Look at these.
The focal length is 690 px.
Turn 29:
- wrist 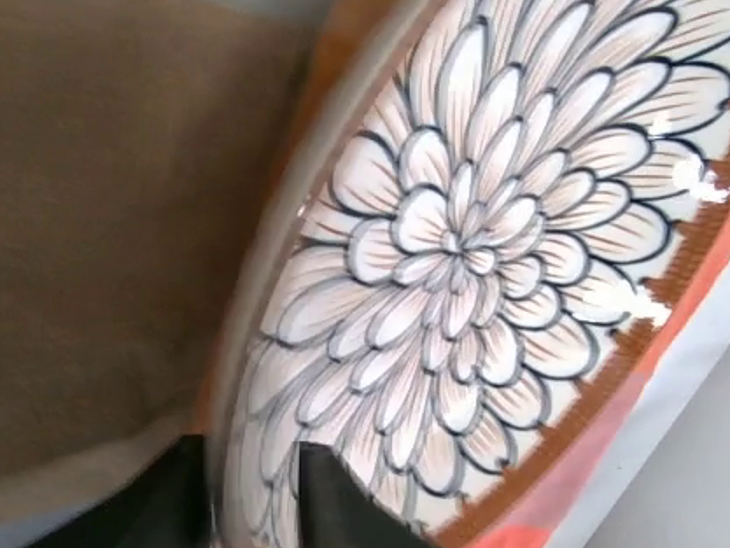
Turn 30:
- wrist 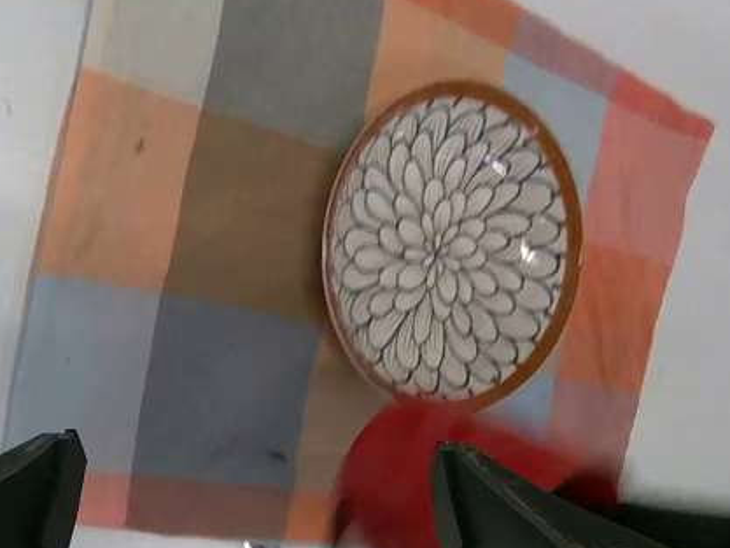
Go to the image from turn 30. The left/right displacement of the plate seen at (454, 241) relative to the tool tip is one hundred nineteen millimetres right.
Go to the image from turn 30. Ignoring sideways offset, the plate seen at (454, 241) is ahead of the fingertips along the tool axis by two hundred eighty millimetres.
